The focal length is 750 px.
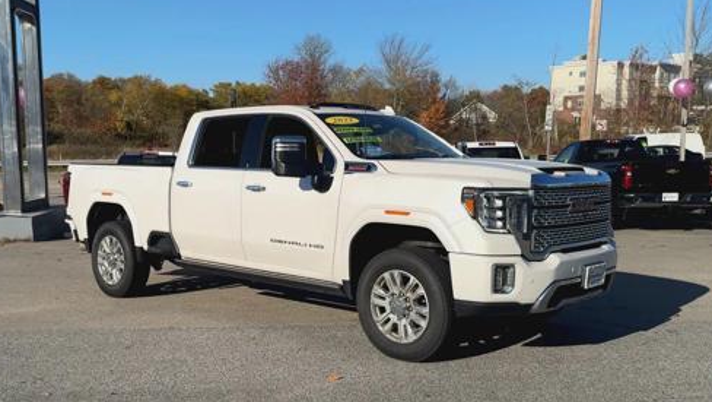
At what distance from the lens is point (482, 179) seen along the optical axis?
5244 millimetres

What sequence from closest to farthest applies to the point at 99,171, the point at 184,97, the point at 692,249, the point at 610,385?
the point at 610,385 < the point at 99,171 < the point at 692,249 < the point at 184,97

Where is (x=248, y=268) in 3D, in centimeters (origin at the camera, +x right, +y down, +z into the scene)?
(-97, 60, 672)

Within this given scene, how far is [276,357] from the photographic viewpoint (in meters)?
5.76

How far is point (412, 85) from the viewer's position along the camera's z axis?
162 ft

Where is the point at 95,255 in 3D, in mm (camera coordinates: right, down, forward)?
(-2856, 592, 8145)

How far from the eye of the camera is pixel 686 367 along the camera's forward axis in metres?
5.53

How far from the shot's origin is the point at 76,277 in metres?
9.50

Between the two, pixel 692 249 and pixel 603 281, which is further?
pixel 692 249

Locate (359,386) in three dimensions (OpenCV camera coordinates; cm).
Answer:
(2, 126, 507)

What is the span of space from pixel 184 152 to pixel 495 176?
132 inches

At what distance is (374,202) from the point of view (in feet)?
18.6

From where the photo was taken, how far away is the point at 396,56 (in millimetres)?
49397

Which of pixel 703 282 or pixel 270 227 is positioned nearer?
pixel 270 227

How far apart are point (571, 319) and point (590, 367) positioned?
63.3 inches

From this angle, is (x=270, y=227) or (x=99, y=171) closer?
(x=270, y=227)

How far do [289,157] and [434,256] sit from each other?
138cm

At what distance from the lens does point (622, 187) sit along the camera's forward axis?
1419 cm

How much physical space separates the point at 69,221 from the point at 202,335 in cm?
319

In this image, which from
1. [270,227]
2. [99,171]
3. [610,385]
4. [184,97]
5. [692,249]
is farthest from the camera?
[184,97]

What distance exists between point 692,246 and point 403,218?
8.70 m

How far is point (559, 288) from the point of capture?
17.8ft

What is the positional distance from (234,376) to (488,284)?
1899 millimetres
